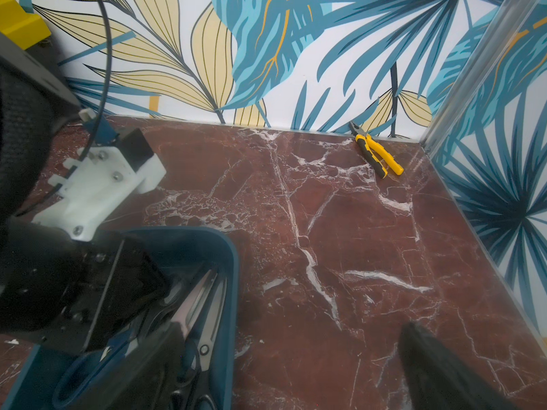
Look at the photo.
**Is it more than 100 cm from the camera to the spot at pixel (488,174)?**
no

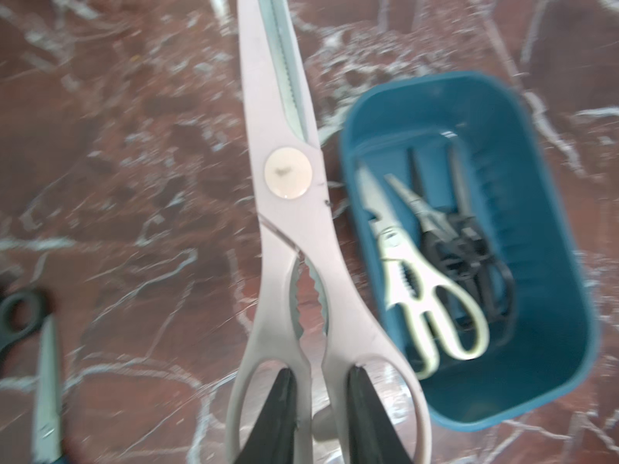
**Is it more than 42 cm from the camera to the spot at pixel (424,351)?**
no

